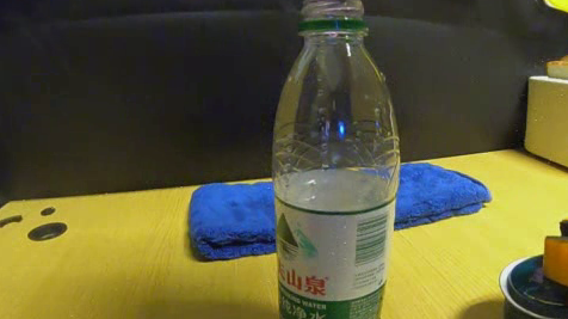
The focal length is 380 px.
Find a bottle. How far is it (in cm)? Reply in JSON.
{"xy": [337, 127], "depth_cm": 14.8}
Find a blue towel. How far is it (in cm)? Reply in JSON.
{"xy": [230, 222], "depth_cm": 37.5}
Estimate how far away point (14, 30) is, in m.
0.37
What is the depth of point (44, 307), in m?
0.27
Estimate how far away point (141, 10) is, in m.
0.39
